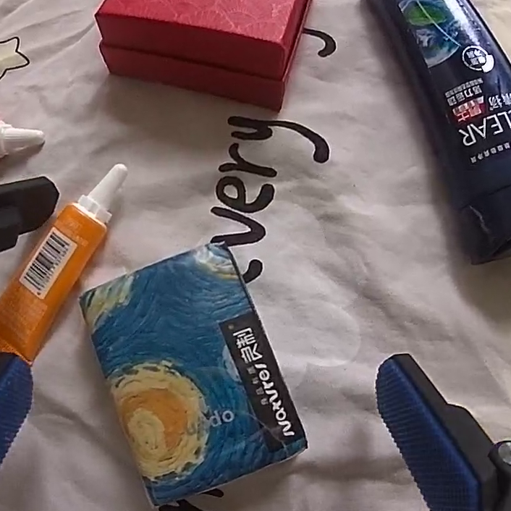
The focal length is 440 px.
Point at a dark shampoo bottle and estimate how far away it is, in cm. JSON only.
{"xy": [462, 95], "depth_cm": 12.9}
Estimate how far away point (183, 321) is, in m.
0.11
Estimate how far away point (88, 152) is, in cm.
15.6
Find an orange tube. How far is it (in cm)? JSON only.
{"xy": [57, 262], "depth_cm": 13.4}
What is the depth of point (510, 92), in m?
0.12
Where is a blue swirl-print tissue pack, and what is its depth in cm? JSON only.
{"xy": [195, 378], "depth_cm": 10.9}
